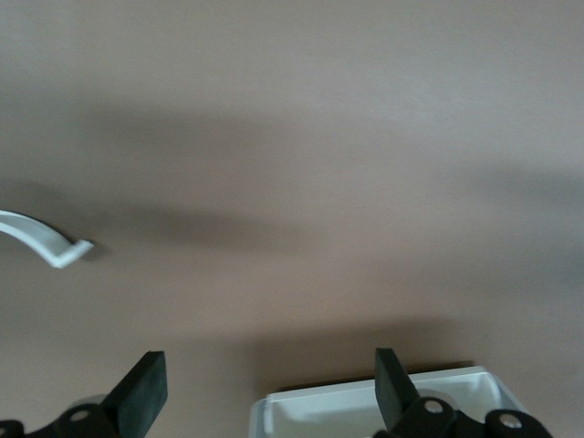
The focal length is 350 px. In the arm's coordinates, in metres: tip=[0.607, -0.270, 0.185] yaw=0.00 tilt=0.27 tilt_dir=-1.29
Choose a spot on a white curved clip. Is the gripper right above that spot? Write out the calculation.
White curved clip: pixel (47, 242)
Where the gripper would land: (268, 222)
Offset right in the picture ≈ -0.197 m
Offset up in the picture ≈ -0.004 m
Picture right, in the arm's axes = (cos(yaw), sin(yaw)) = (cos(0.00), sin(0.00)) = (1.000, 0.000)
Picture up, in the arm's axes = (-sin(yaw), cos(yaw)) = (0.000, 1.000)
Move = offset right × picture right + offset up × picture up = -0.197 × (1.000, 0.000) + (-0.004) × (0.000, 1.000) = (-0.197, -0.004) m
Goal = tip + move = (0.607, -0.270) + (-0.197, -0.004) = (0.410, -0.274) m
Distance to move = √((-0.197)² + (-0.004)²) = 0.197 m
Lined up (within 0.02 m)? 0.197 ≥ 0.02, so no
